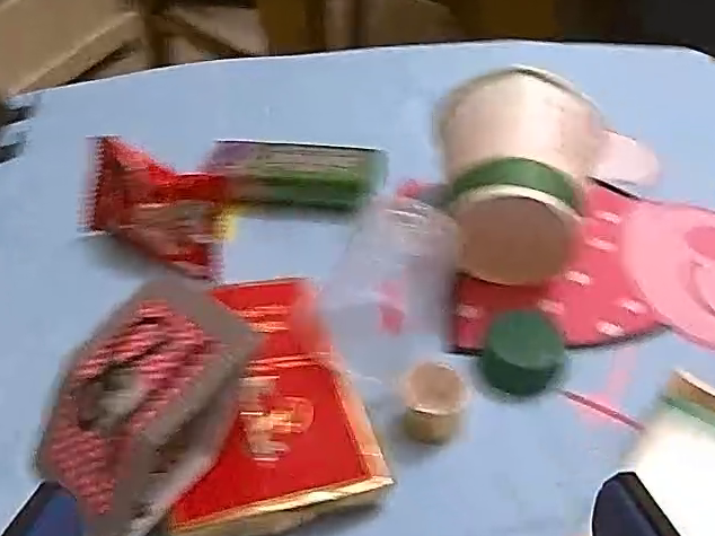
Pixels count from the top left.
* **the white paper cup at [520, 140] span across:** 6 cm.
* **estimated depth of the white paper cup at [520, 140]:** 25 cm.
